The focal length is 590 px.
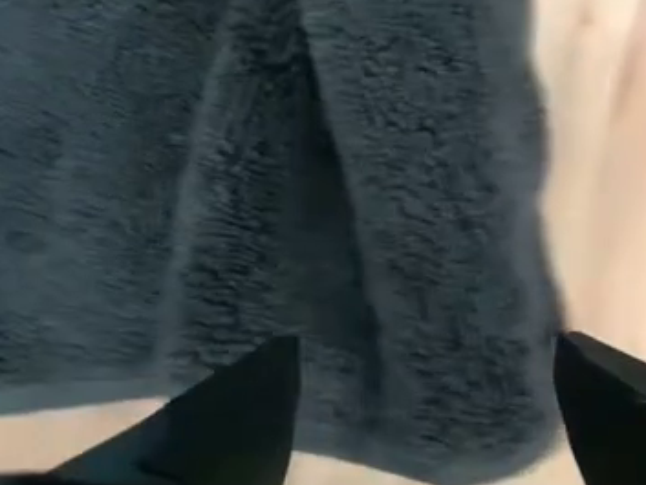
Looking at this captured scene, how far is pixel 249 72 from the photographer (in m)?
0.16

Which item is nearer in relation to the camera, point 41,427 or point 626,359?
point 626,359

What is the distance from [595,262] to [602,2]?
8.8cm

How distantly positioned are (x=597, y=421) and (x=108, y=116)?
14.6 cm

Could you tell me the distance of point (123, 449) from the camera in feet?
0.21

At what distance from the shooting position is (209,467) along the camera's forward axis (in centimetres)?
6.2

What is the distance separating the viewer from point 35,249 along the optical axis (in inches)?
6.72

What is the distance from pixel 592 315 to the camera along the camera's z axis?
201 mm

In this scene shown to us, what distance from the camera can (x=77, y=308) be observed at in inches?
6.76

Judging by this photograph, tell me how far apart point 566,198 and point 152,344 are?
0.461 feet

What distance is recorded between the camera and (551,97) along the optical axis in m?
0.19

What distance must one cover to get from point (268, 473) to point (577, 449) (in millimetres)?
50

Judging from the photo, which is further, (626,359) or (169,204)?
(169,204)

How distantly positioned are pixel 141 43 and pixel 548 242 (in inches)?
5.54

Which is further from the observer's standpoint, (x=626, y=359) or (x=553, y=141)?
(x=553, y=141)

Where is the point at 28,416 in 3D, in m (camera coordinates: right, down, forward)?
(-0.086, 0.051, 0.181)

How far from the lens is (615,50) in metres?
0.19

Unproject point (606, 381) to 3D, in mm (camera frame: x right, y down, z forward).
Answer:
(41, 20, 82)

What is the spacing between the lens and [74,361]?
17.2 centimetres

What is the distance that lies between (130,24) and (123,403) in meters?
0.11

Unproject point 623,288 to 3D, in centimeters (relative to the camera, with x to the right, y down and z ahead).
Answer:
(10.7, 1.6, 20.2)
